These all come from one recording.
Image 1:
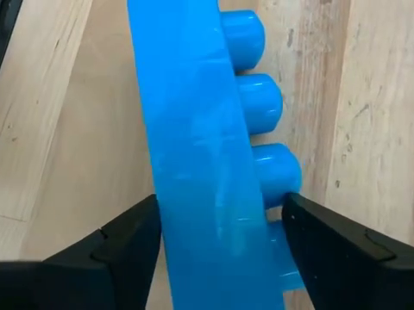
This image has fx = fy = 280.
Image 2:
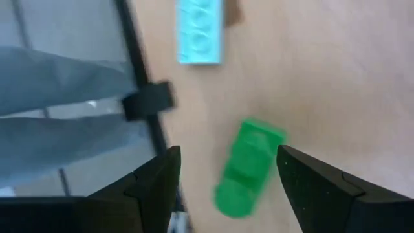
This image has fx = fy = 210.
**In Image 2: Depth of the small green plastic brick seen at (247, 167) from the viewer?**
Depth: 12.4 cm.

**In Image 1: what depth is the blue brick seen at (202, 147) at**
The camera is 9.5 cm from the blue brick seen at (202, 147).

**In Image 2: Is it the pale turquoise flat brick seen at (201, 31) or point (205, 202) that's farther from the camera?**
That would be point (205, 202).

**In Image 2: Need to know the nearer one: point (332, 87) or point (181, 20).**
The nearer one is point (332, 87).

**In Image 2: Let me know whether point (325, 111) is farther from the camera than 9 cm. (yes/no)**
yes

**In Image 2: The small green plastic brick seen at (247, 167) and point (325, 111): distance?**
About 6.3 cm.

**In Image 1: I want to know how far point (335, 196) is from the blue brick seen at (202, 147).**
Somewhere around 7.0 cm.

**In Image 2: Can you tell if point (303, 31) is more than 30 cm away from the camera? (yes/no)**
no

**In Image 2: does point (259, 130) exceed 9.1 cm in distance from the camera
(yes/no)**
yes

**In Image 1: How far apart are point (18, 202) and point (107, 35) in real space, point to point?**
Roughly 9.8 cm in a straight line.

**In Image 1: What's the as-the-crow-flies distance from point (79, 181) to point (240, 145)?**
About 8.5 cm.

